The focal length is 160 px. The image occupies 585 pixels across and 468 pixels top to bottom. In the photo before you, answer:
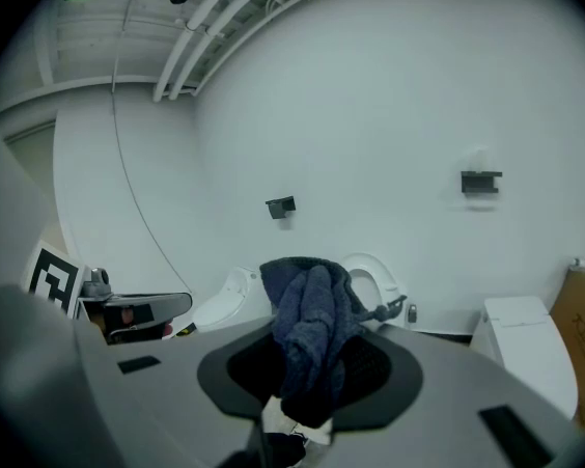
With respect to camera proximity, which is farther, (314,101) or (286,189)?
(286,189)

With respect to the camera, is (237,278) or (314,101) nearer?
(314,101)

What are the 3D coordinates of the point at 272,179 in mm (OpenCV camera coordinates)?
(-151, -402, 1115)

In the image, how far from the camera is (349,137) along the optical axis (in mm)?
722

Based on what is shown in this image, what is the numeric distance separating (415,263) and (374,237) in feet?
0.90

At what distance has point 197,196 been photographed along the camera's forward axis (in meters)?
1.64

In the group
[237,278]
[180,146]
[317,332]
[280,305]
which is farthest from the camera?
[180,146]

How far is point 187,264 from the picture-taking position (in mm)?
1533

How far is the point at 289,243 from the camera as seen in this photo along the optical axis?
121.2 centimetres

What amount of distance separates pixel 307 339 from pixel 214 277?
1.98m

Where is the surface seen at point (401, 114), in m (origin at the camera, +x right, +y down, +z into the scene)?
(0.498, -0.571, 0.530)

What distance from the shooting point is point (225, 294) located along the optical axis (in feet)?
4.08

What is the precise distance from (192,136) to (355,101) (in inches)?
71.46

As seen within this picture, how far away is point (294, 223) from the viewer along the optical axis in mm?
1128

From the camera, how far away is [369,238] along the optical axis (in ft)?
2.71

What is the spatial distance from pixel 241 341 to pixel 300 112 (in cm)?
110.3

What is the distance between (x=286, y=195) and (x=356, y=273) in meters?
0.71

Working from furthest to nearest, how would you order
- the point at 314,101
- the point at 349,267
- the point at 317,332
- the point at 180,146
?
the point at 180,146 → the point at 314,101 → the point at 349,267 → the point at 317,332

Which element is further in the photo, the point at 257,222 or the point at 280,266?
the point at 257,222

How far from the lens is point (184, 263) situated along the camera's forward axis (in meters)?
1.51

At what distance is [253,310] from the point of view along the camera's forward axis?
3.765ft

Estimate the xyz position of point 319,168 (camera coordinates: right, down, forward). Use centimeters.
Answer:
(15.8, -38.9, 87.9)

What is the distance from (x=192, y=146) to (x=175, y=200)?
66.4 centimetres
